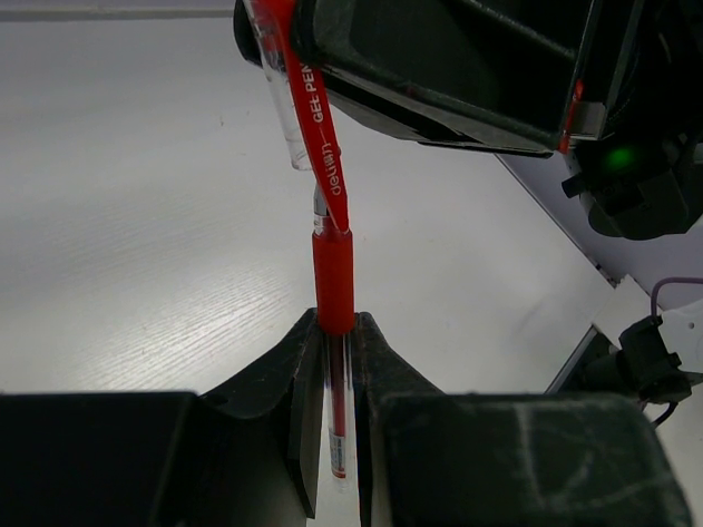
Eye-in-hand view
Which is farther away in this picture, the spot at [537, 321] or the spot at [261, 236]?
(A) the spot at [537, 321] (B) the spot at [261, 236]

A

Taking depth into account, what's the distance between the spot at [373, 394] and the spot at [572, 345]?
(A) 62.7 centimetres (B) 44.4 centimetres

A

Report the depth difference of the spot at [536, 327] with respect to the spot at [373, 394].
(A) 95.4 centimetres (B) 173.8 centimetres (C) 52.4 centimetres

C

